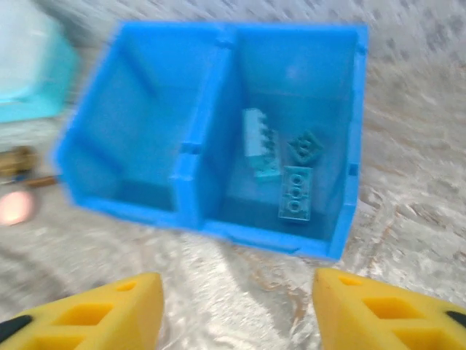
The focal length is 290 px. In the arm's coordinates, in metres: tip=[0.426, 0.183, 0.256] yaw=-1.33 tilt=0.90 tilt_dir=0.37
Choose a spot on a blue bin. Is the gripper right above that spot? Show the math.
Blue bin: at (291, 28)
Where the gripper would land: (272, 303)
Error right in the image ≈ 0.047 m
Error up in the image ≈ 0.274 m
Image right, in the arm's axes = (cos(yaw), sin(yaw)) = (cos(-1.33), sin(-1.33)) = (0.238, -0.971)
Image up, in the arm's axes = (-sin(yaw), cos(yaw)) = (0.971, 0.238)
Move = error right · image right + error up · image up = 0.047 · (0.238, -0.971) + 0.274 · (0.971, 0.238) = (0.277, 0.020) m
New position = tip + move = (0.426, 0.183) + (0.277, 0.020) = (0.703, 0.203) m
Distance to move = √(0.277² + 0.020²) = 0.278 m
Lined up (within 0.02 m)? 0.278 ≥ 0.02, so no
